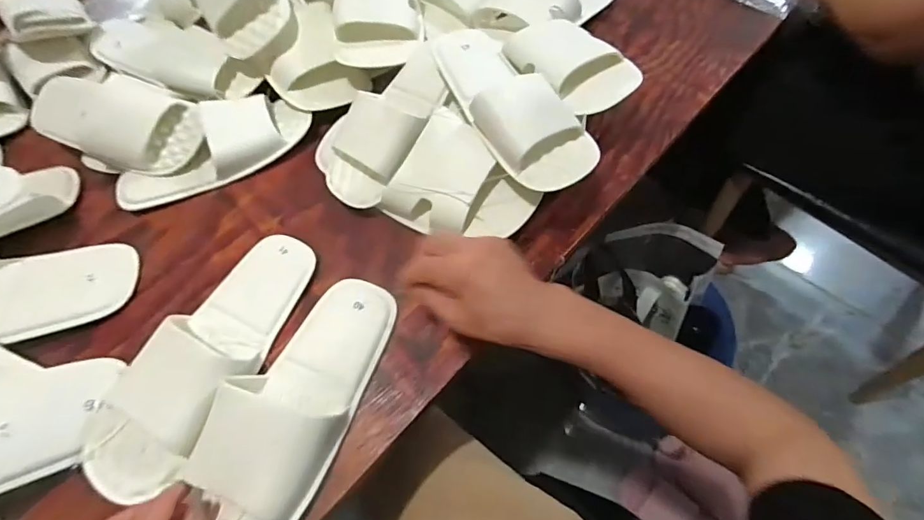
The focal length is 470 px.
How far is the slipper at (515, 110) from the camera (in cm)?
47.4
